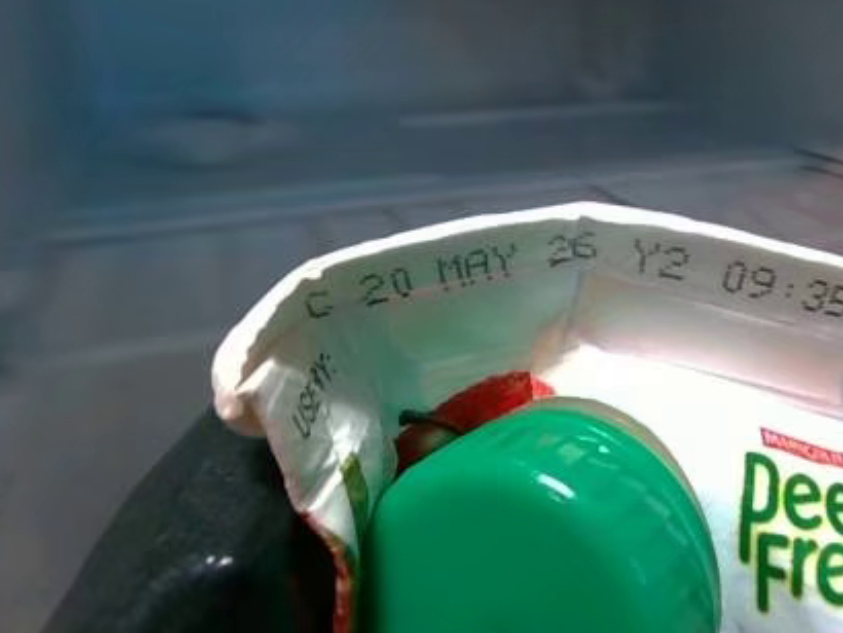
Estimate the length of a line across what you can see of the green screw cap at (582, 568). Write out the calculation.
Actual size ≈ 2.8 cm
Opposite edges: (367, 568), (716, 568)
Size in pixels = 716 - 367 = 349 px
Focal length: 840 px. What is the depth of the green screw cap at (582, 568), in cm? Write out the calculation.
Distance from the camera = focal length × actual size / size in pixels = 840 × 2.8 / 349 = 6.7 cm
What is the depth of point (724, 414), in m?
0.08
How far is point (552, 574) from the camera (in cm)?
6.1
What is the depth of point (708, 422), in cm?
7.8
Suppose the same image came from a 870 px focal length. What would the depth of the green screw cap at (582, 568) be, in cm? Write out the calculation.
Distance from the camera = focal length × actual size / size in pixels = 870 × 2.8 / 349 = 7.0 cm
